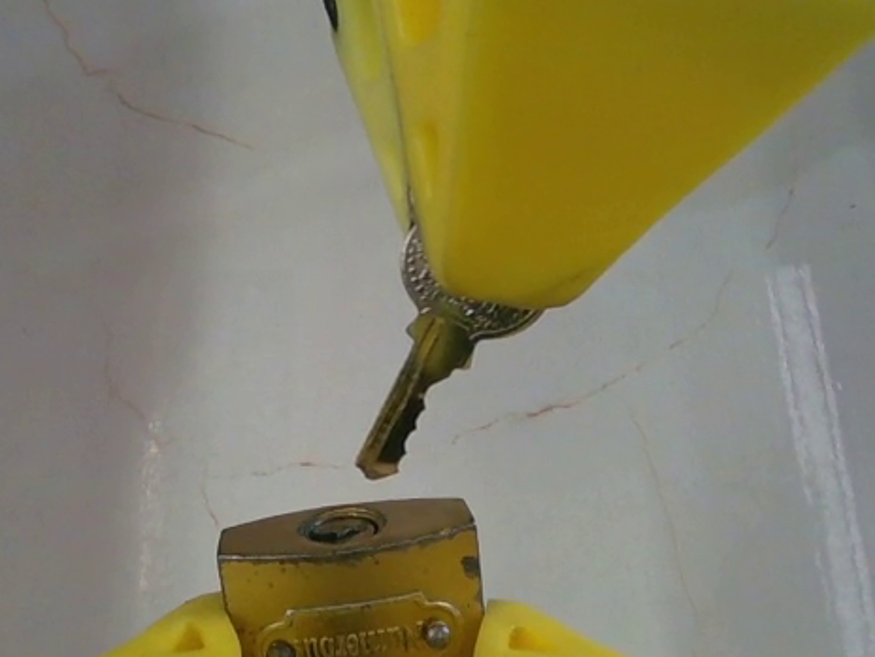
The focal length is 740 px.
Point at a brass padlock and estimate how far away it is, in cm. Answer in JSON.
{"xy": [353, 601], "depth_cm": 8.0}
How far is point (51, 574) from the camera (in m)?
0.245
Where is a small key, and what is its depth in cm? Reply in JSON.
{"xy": [449, 327], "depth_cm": 7.9}
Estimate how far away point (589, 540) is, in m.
0.212
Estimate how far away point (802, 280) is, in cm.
21.9
